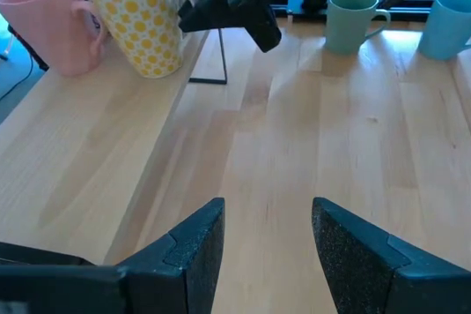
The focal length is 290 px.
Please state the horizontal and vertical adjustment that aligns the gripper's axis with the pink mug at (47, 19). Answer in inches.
It's 8 in to the left and 4 in up.
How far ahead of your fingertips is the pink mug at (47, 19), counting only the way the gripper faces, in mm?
The pink mug at (47, 19) is 233 mm ahead.
